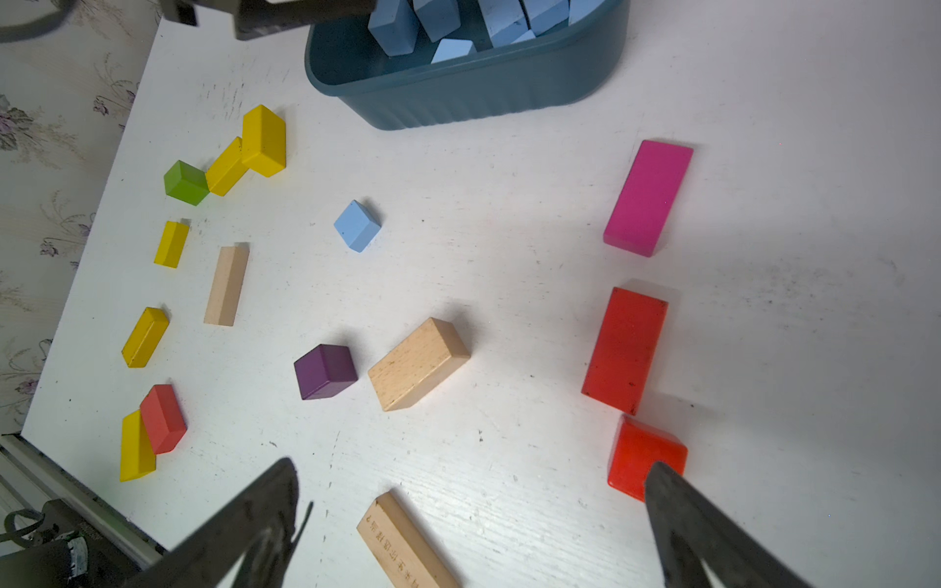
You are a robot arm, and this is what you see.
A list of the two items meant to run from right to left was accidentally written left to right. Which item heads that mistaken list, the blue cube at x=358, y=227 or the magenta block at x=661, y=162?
The blue cube
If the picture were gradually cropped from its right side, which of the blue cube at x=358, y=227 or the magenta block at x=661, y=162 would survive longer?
The blue cube
